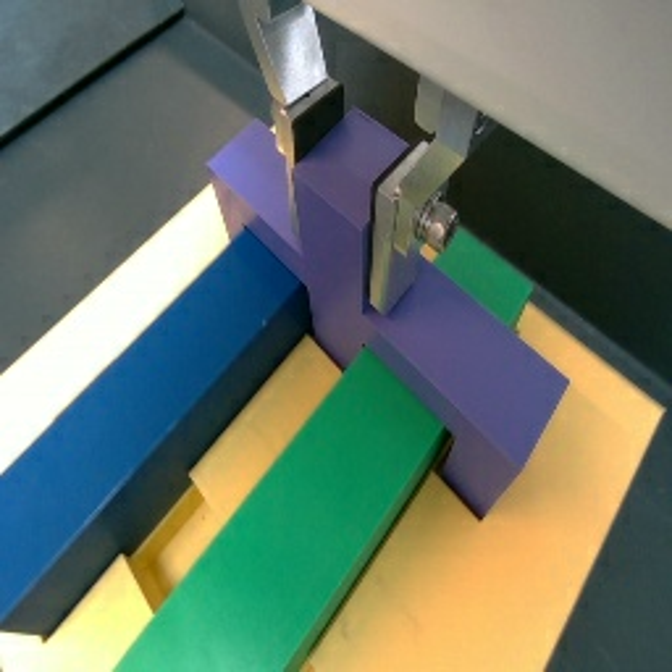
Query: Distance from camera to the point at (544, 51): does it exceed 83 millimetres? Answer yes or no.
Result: No
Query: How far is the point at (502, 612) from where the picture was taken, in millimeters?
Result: 144 millimetres
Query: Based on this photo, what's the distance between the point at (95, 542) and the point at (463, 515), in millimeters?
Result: 137 millimetres
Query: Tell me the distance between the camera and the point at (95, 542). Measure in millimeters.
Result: 146 millimetres
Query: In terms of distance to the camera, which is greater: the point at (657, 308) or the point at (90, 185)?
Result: The point at (90, 185)
